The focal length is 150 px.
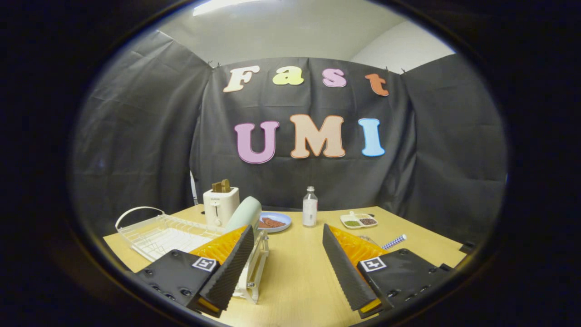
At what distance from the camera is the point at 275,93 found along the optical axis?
3.040ft

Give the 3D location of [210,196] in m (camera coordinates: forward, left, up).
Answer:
(0.500, 0.318, -0.120)

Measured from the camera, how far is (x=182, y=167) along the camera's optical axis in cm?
84.0

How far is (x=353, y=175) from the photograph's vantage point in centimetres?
94.5

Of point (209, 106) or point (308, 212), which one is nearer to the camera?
point (308, 212)

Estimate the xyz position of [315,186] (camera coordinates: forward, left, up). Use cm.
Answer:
(96.6, -14.1, -12.6)

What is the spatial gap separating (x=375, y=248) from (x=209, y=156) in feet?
3.456

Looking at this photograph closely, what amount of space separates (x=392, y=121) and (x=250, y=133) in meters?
1.064

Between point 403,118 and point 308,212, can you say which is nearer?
point 308,212

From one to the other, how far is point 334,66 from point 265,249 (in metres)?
1.463

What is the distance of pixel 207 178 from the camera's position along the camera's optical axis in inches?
35.67

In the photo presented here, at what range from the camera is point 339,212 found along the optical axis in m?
0.774

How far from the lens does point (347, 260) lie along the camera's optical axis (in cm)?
7.6

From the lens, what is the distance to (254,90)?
0.921 metres

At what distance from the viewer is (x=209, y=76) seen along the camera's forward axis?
899 millimetres

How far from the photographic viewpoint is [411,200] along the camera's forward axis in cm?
87.8

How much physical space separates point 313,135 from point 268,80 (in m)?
0.612

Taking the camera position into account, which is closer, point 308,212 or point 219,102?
point 308,212

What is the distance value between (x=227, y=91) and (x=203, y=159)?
2.018 feet

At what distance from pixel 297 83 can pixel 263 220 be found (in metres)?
1.053

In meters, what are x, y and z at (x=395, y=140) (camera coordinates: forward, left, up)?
(0.889, -0.744, 0.245)
